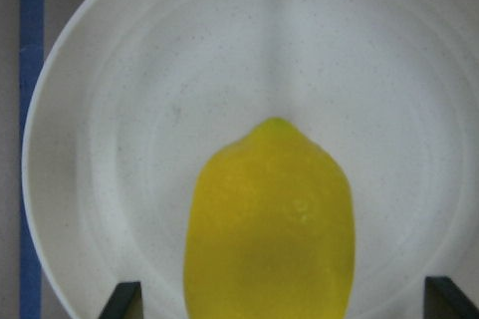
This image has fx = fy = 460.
**If this photo were cut into a left photo and a right photo, which one, left or right, would the bowl at x=329, y=18 mostly fit into?
[1] right
[2] left**
[1] right

**Taking x to grow rightward, would the offset dx = x_object - x_centre for the bowl at x=329, y=18 be negative or positive?
[1] negative
[2] positive**
[2] positive

